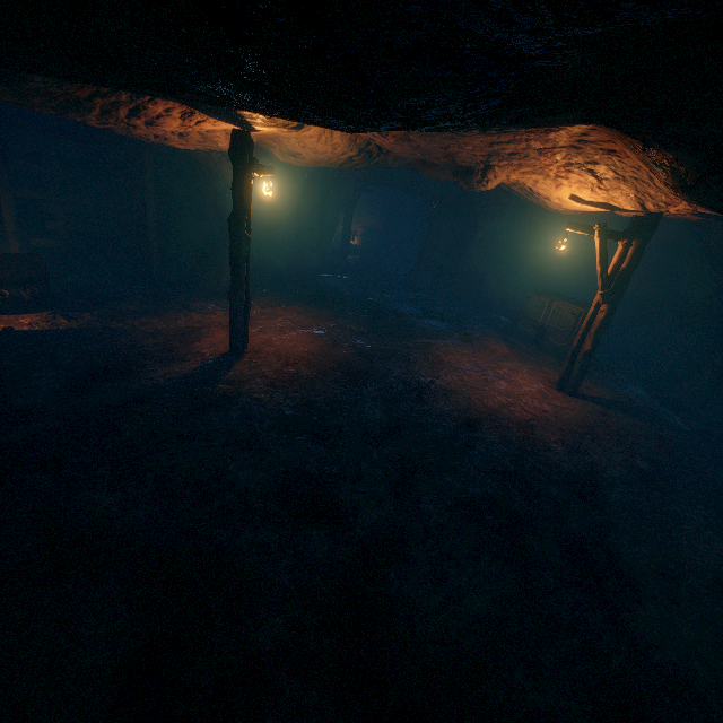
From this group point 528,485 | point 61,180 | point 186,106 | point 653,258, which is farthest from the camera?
point 653,258

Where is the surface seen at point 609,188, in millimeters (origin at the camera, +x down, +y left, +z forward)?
(-3418, -4887, 7125)

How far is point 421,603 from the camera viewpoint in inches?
159

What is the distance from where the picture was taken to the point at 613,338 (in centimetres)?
1433

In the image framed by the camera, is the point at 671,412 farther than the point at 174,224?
No

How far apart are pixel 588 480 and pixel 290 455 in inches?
216

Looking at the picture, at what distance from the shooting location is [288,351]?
940 cm

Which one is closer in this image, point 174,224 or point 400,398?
point 400,398

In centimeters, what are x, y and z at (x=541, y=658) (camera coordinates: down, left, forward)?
(311, -189, 379)

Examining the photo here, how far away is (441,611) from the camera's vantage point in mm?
4000

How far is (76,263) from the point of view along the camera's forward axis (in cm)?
1222

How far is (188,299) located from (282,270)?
5.18 m

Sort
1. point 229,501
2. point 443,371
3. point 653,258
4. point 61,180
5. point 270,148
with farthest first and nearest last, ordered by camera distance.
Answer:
point 653,258
point 61,180
point 270,148
point 443,371
point 229,501

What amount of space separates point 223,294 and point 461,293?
10.9 metres

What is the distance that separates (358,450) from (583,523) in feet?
12.3

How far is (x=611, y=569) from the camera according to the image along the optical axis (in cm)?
502

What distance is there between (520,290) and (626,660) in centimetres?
1470

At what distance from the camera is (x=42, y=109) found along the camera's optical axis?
616 cm

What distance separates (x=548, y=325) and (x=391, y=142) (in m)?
8.28

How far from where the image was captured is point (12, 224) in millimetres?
10273

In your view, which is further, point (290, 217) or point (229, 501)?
point (290, 217)

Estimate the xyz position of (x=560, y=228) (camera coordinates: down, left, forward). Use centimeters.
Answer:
(-562, -845, 1531)

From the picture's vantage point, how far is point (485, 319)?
15.5 meters
